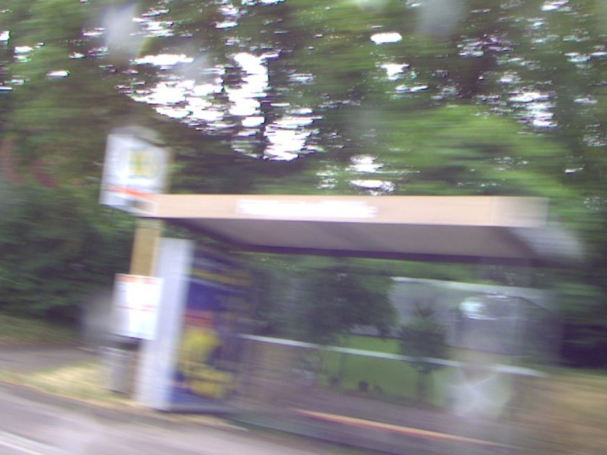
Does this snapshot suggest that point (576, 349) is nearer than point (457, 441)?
No

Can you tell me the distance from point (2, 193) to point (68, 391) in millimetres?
9792

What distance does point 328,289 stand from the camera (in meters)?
8.83

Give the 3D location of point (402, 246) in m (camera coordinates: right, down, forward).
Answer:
(1.07, 0.20, 7.95)

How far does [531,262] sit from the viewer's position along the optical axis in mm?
7485

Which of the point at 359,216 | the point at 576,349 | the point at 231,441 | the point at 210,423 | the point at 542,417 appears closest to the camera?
the point at 359,216

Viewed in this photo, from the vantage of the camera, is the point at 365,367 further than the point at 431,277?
Yes

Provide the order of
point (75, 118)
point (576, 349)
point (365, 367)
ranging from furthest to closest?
point (576, 349)
point (75, 118)
point (365, 367)

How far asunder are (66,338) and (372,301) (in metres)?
10.4

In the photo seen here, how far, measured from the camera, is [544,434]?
8125 mm

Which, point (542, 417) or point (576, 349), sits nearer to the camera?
point (542, 417)

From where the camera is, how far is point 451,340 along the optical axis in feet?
29.1

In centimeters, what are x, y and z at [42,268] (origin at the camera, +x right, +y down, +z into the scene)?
(-602, 96, 1738)

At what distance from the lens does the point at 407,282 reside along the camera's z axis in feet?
31.2

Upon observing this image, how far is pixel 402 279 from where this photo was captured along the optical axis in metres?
9.53

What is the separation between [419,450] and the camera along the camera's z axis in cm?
811

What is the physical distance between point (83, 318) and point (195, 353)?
1134cm

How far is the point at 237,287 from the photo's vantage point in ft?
30.4

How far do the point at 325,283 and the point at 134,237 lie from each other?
33.2 ft

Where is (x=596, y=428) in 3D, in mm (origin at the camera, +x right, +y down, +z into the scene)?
(3376, 2214, 8131)

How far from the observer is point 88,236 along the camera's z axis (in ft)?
62.2

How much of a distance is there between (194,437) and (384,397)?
2752 mm

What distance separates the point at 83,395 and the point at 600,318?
1100 cm
